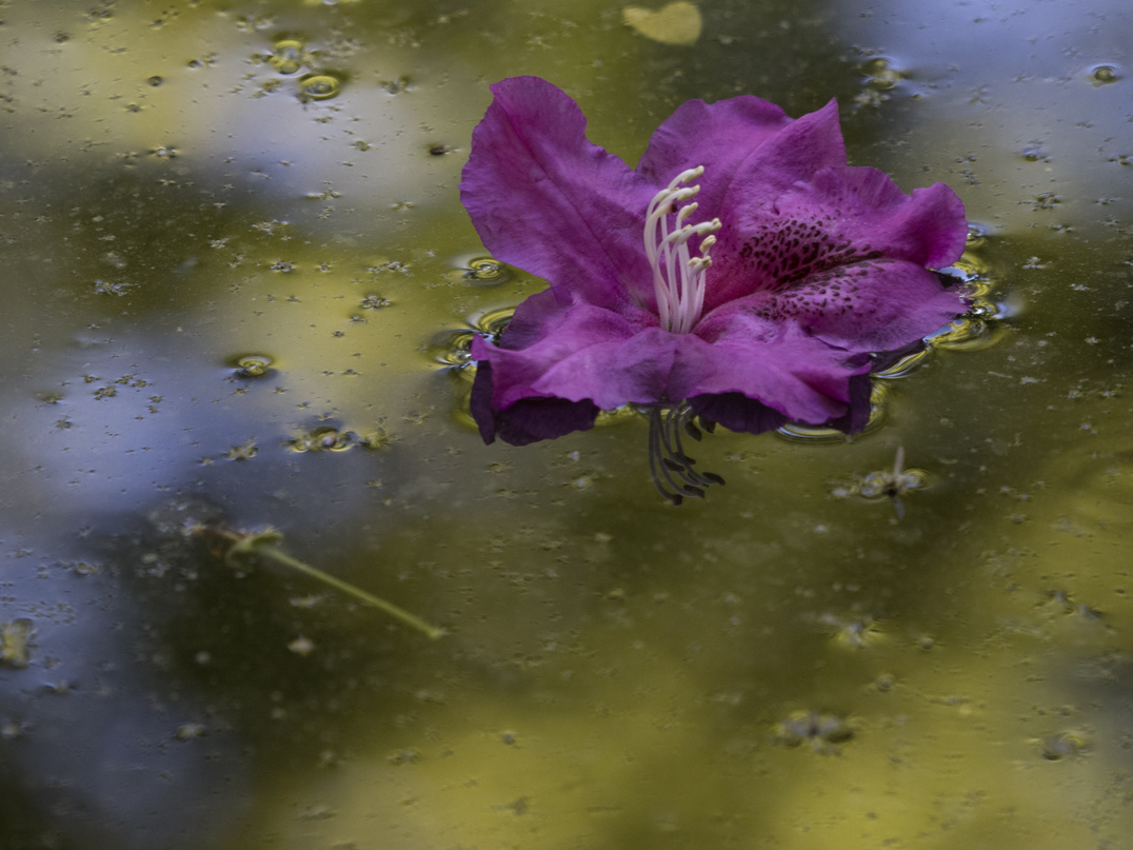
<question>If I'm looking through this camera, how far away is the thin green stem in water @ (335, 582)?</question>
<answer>30.2 centimetres.</answer>
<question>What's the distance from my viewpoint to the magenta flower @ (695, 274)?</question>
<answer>31.9 centimetres.</answer>
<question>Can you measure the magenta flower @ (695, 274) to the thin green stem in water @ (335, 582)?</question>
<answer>5.8 centimetres.</answer>
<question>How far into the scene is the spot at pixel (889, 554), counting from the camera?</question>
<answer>30.3 centimetres.</answer>
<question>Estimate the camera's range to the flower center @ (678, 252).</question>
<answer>31.9 centimetres.</answer>
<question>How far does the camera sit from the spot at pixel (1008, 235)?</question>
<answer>33.9 centimetres.</answer>
